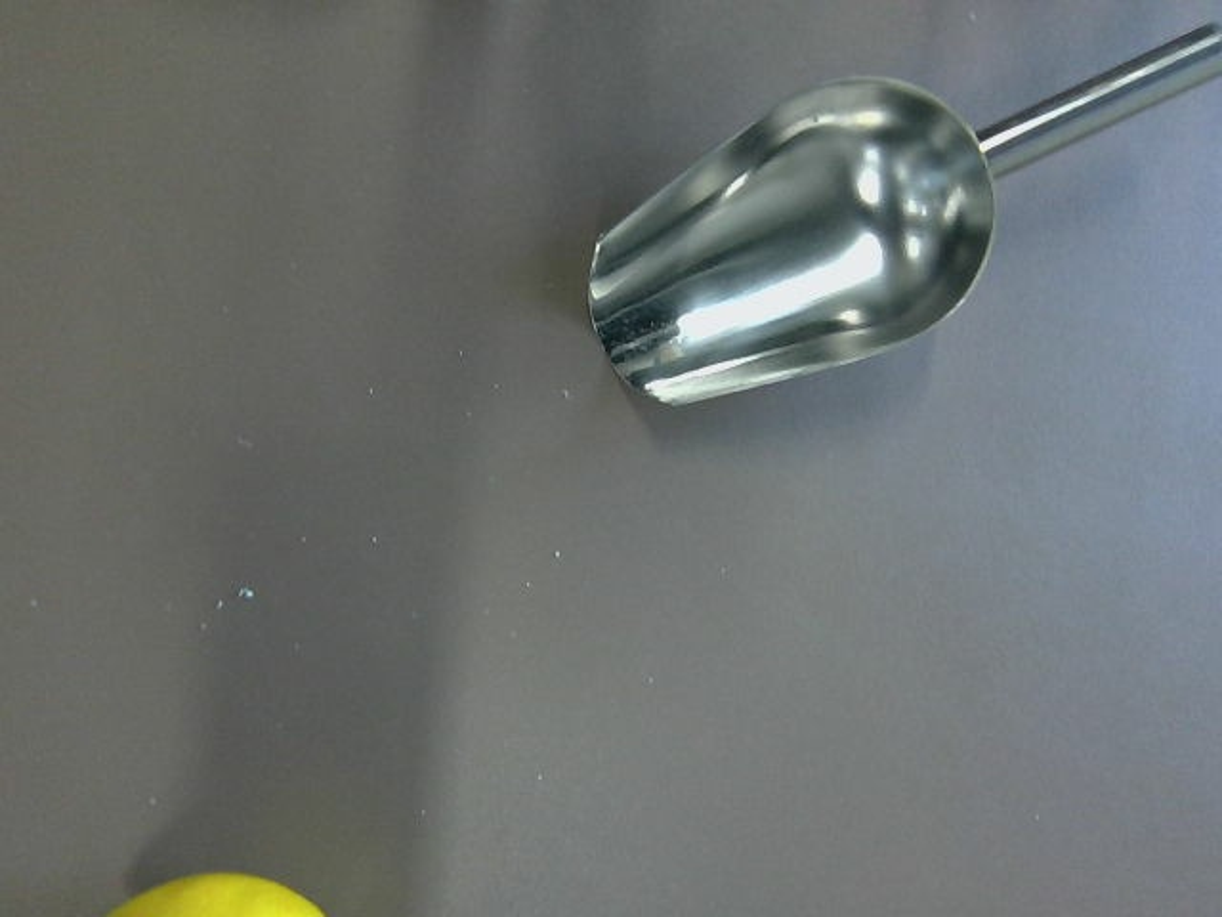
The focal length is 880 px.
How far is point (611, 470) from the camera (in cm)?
34.7
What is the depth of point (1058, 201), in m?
0.359
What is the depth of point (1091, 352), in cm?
35.8
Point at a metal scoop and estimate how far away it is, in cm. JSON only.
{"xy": [829, 230], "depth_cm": 32.5}
